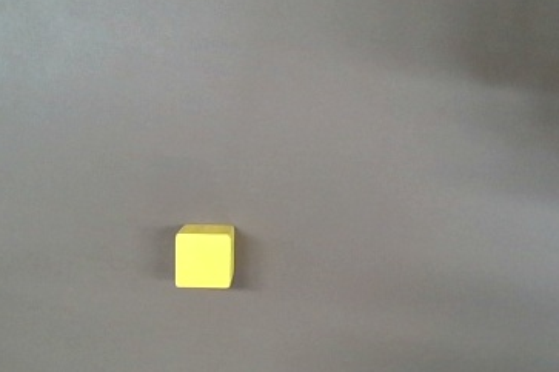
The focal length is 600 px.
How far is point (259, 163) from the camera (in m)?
0.569
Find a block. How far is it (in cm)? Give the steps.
Pixel: (204, 246)
Edges: (205, 225), (205, 288)
Size in pixels = 288 - 225 = 63 px
True size ≈ 5.7 cm
Depth = focal length * true size / size in pixels = 600 * 5.7 / 63 = 54.3 cm
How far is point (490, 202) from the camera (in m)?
0.568
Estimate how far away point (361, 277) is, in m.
0.581
